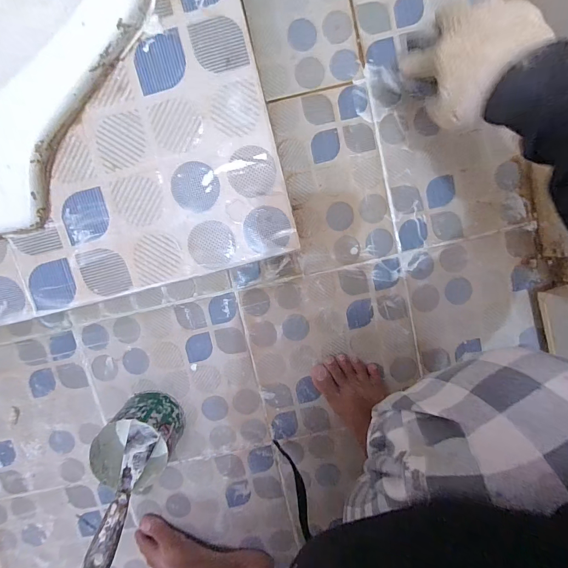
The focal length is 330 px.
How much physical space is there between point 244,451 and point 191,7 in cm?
55.3

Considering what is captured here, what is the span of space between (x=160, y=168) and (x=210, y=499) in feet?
1.709

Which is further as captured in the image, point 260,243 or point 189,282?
point 189,282

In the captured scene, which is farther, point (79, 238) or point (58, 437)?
point (58, 437)

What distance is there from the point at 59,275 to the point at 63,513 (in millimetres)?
492

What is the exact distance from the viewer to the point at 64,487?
53.3 centimetres

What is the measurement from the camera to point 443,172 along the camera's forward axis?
47.2cm

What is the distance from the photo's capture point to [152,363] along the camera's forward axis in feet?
1.643

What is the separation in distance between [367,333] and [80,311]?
0.435 meters

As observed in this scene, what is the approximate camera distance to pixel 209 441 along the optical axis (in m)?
0.518

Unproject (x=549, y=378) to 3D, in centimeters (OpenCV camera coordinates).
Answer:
(13.7, 4.9, 17.0)

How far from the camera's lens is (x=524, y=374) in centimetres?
17.8

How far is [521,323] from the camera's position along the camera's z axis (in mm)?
496

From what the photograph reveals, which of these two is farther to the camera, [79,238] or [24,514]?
[24,514]

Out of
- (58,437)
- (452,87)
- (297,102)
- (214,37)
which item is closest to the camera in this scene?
(214,37)

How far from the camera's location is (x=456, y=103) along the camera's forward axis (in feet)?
1.037

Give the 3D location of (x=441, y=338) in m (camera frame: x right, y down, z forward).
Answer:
(0.240, 0.083, 0.500)

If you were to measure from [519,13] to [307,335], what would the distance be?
1.355 ft

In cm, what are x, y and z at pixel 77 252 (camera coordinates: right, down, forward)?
(-18.2, -2.8, 28.3)

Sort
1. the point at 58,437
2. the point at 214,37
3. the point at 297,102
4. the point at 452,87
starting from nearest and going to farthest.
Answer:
the point at 214,37
the point at 452,87
the point at 297,102
the point at 58,437

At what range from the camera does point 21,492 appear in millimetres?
528

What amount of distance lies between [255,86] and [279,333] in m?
0.328

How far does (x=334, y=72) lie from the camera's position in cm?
45.8
